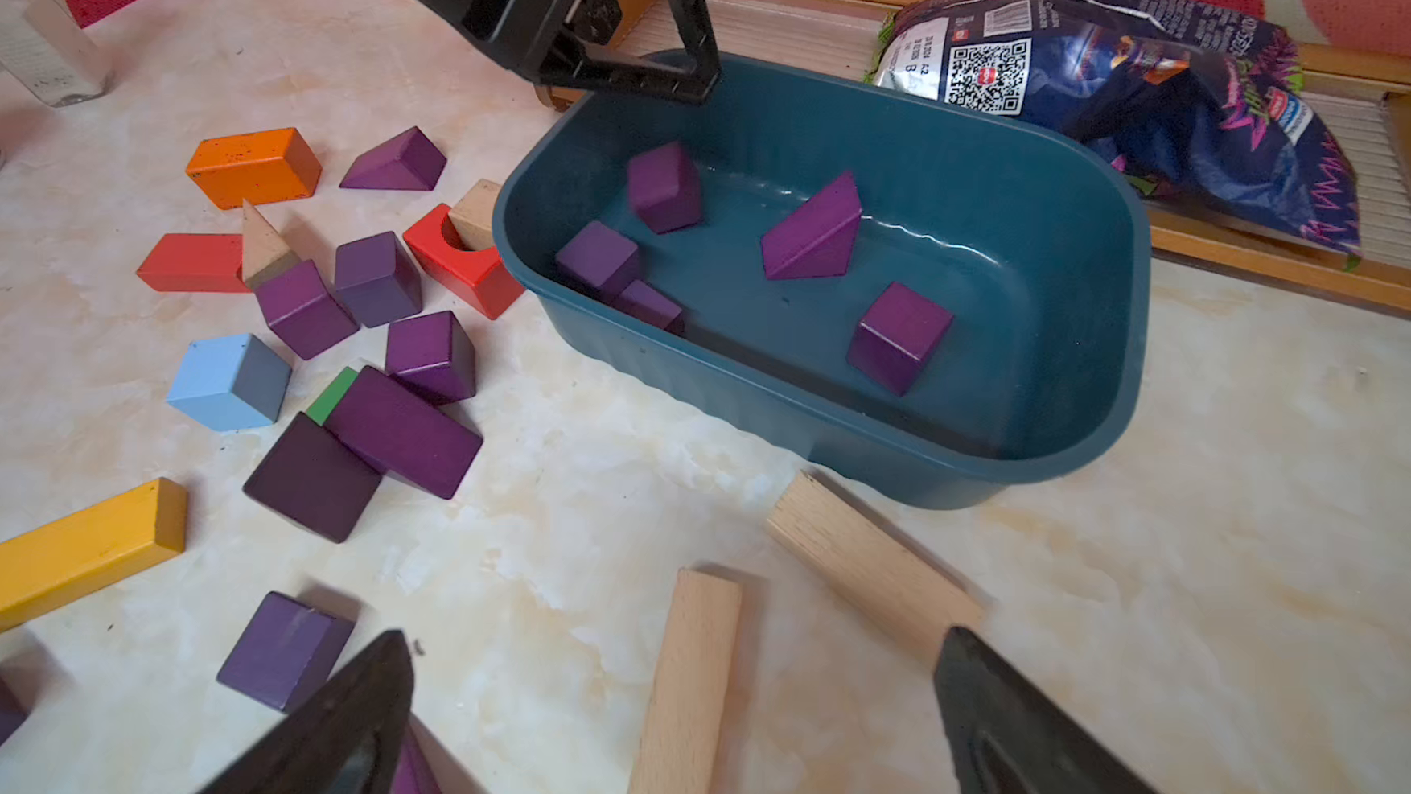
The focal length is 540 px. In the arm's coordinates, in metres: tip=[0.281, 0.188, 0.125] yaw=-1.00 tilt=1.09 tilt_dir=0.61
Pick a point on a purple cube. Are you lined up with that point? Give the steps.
Purple cube: at (902, 325)
Going straight down, the gripper lands at: (689, 710)
Offset right in the picture ≈ 0.091 m
Offset up in the picture ≈ 0.128 m
Picture right, in the arm's axes = (cos(yaw), sin(yaw)) = (cos(-1.00), sin(-1.00)) = (0.540, -0.841)
Picture up, in the arm's axes = (-sin(yaw), cos(yaw)) = (0.841, 0.540)
Move = offset right × picture right + offset up × picture up = 0.091 × (0.540, -0.841) + 0.128 × (0.841, 0.540) = (0.157, -0.007) m
Target = tip + move = (0.281, 0.188) + (0.157, -0.007) = (0.438, 0.181) m
Length of the move = √(0.157² + (-0.007)²) = 0.157 m
Lined up (within 0.02 m)? 0.157 ≥ 0.02, so no
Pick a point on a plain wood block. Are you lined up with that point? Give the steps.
Plain wood block: at (672, 767)
Going straight down, the gripper lands at: (689, 710)
Offset right in the picture ≈ -0.006 m
Offset up in the picture ≈ -0.014 m
Picture right, in the arm's axes = (cos(yaw), sin(yaw)) = (cos(-1.00), sin(-1.00)) = (0.540, -0.841)
Picture up, in the arm's axes = (-sin(yaw), cos(yaw)) = (0.841, 0.540)
Move = offset right × picture right + offset up × picture up = -0.006 × (0.540, -0.841) + (-0.014) × (0.841, 0.540) = (-0.015, -0.003) m
Target = tip + move = (0.281, 0.188) + (-0.015, -0.003) = (0.266, 0.185) m
Length of the move = √((-0.015)² + (-0.003)²) = 0.015 m
Lined up (within 0.02 m)? 0.015 < 0.02, so yes
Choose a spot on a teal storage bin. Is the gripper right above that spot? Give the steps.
Teal storage bin: at (1005, 224)
Going straight down, the gripper lands at: (689, 710)
Offset right in the picture ≈ 0.154 m
Offset up in the picture ≈ 0.186 m
Picture right, in the arm's axes = (cos(yaw), sin(yaw)) = (cos(-1.00), sin(-1.00)) = (0.540, -0.841)
Picture up, in the arm's axes = (-sin(yaw), cos(yaw)) = (0.841, 0.540)
Move = offset right × picture right + offset up × picture up = 0.154 × (0.540, -0.841) + 0.186 × (0.841, 0.540) = (0.240, -0.029) m
Target = tip + move = (0.281, 0.188) + (0.240, -0.029) = (0.521, 0.159) m
Length of the move = √(0.240² + (-0.029)²) = 0.242 m
Lined up (within 0.02 m)? 0.242 ≥ 0.02, so no
